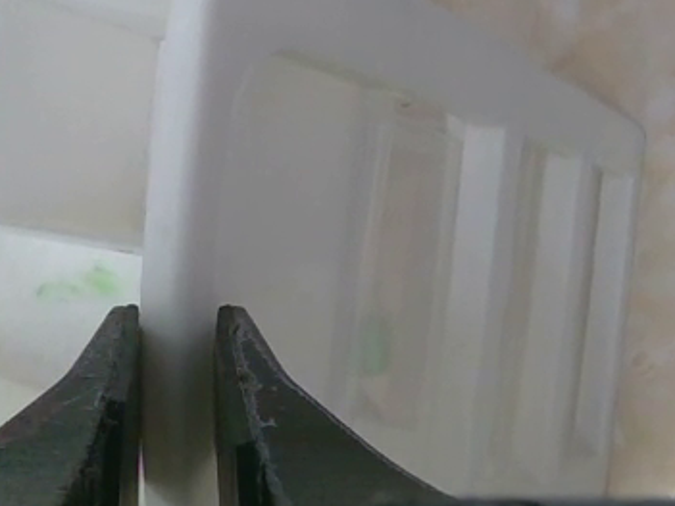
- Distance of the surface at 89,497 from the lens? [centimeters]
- The surface at 89,497 sits about 6.7 cm away.
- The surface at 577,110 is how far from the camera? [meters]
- Maybe 0.253 m.
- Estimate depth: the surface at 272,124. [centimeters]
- Maybe 14.1 cm.
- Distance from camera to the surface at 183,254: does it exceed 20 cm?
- nope
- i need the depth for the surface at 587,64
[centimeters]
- 36.1 cm from the camera.
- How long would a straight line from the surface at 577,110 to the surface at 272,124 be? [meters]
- I'd say 0.139 m.
